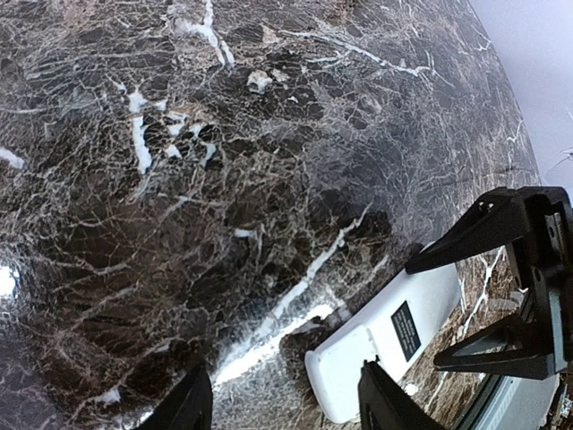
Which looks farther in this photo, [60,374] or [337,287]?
[337,287]

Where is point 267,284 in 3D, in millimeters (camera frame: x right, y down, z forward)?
(-5, 32, 143)

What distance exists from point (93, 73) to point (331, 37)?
0.158 meters

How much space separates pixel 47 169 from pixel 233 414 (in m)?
0.137

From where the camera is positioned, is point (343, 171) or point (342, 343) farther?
point (343, 171)

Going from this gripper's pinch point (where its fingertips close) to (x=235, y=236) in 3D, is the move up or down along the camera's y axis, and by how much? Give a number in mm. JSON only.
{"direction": "up", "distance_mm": 45}

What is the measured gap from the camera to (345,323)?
15.4cm

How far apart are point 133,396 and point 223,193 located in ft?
0.325

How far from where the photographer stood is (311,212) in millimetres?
161

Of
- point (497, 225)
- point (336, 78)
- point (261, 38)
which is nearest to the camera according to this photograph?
point (497, 225)

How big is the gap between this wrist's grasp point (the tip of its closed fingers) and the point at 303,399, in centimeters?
6.8

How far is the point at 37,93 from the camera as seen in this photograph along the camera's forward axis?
98 millimetres

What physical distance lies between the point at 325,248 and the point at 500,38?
64.6cm

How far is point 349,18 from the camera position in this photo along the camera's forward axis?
207 millimetres

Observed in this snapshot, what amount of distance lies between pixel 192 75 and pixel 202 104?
0.055 feet

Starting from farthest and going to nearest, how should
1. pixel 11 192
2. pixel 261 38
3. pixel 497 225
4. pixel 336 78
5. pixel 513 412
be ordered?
pixel 513 412, pixel 336 78, pixel 261 38, pixel 497 225, pixel 11 192

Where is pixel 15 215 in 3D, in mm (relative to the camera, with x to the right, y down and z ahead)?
(-104, 0, 90)

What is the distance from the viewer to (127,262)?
11.3cm

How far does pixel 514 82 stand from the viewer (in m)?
0.463

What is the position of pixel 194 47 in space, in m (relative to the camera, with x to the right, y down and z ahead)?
(-0.043, -0.087, 0.138)

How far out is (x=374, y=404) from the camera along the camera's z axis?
74 millimetres

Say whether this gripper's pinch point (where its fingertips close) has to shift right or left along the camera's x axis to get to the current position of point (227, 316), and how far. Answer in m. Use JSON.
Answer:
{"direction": "left", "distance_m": 0.025}

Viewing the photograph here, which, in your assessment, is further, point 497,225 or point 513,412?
point 513,412

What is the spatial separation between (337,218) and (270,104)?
0.072m

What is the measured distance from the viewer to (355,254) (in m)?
0.173

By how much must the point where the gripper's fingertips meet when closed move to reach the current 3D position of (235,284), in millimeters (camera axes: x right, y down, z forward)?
(-22, -23, 43)

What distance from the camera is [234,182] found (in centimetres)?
14.1
